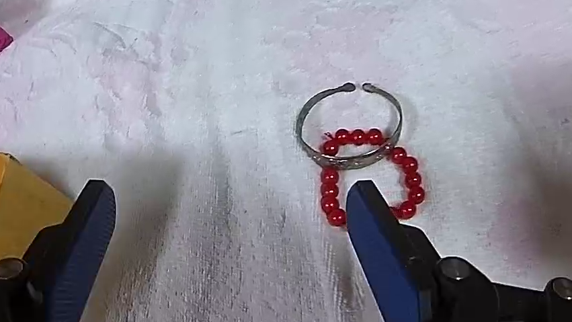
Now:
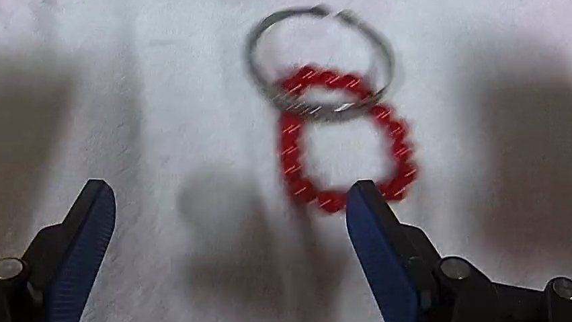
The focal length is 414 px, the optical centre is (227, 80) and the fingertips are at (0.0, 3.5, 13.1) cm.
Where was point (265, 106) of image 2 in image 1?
[311, 164]
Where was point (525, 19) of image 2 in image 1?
[529, 44]
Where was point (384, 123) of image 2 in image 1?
[399, 162]
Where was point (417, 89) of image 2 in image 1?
[425, 131]
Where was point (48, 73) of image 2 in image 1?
[160, 165]
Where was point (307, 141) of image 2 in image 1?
[341, 185]
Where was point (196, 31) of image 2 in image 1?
[261, 120]
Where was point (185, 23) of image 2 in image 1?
[253, 116]
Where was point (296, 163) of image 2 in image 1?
[333, 201]
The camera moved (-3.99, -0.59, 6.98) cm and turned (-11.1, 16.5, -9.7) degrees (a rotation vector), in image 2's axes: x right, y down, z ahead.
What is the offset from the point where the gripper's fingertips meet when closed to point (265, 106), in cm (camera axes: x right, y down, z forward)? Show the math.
Match in image 1: (311, 164)
Lens distortion: small
Corrected for the turn = (311, 164) rotated by (11.1, -16.5, 9.7) degrees = (182, 84)
Parallax in x = 182 − 265 = -83 px
Pixels from centre = 182 − 227 = -45 px
Depth = (focal length × move right − pixels from centre × move ahead) ÷ parallax = (414 × (-3.99) − (-45) × 6.98) ÷ (-83) = (-1651.86 − (-314.1)) ÷ (-83) = -1337.76 ÷ (-83) = 16.1 cm
Right of the camera = (x − centre x) × depth ÷ focal length = (265 − 227) × 16.1 ÷ 414 = 1.5 cm
Down from the camera = (y − centre y) × depth ÷ focal length = (106 − 80) × 16.1 ÷ 414 = 1.0 cm
Offset = (right, down, depth) − fingertips = (1.5, 1.0, 16.1) − (0.0, 3.5, 13.1) = (1.5, -2.5, 3.0) cm
Between the fingers? no
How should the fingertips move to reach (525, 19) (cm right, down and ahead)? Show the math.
Match in image 1: (529, 44)
Lens distortion: large, but it mostly cancels out here
Corrected for the turn = (529, 44) rotated by (11.1, -16.5, 9.7) degrees = (387, 9)
Parallax in x = 387 − 525 = -138 px
Pixels from centre = 387 − 227 = 160 px
Depth = (focal length × move right − pixels from centre × move ahead) ÷ parallax = (414 × (-3.99) − 160 × 6.98) ÷ (-138) = (-1651.86 − 1116.8) ÷ (-138) = -2768.66 ÷ (-138) = 20.1 cm
Right of the camera ≈ 18.1 cm
Down from the camera ≈ -3.7 cm
Offset = (right, down, depth) − fingertips = (18.1, -3.7, 20.1) − (0.0, 3.5, 13.1) = (18.1, -7.2, 7.0) cm
Between the fingers? no
